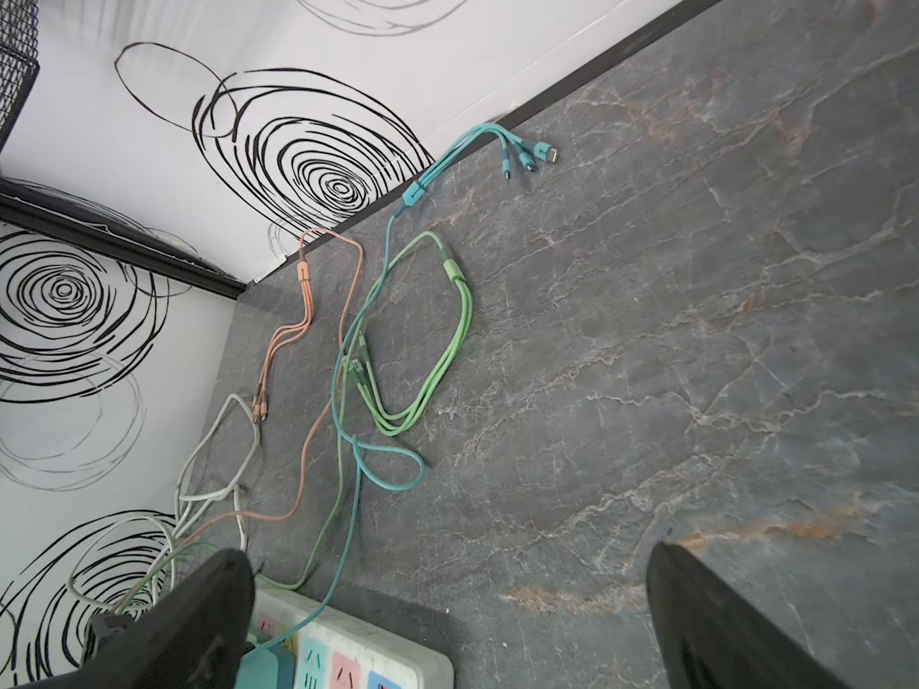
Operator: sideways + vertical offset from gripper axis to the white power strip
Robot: left by 0.056 metres / down by 0.218 metres
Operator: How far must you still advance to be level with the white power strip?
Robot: roughly 0.090 metres
